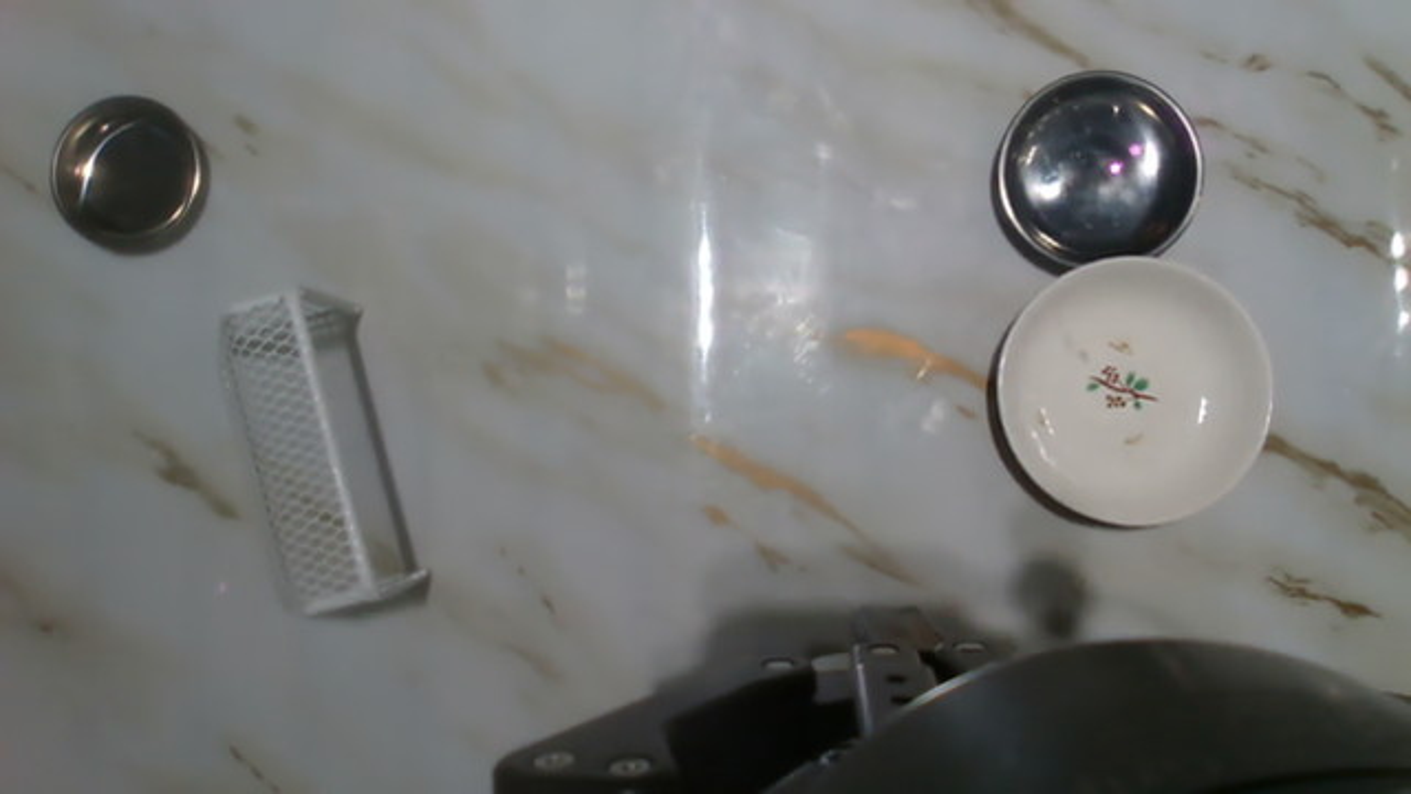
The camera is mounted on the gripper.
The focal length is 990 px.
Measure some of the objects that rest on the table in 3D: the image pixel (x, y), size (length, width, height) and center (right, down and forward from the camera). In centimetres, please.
1. white mesh metal basket: [296, 384]; [12.2, 4.1, 6.4]; [-14.5, 1.8, 37.5] cm
2. white ceramic bowl: [1132, 391]; [9.9, 9.7, 1.9]; [16.4, -0.2, 38.7] cm

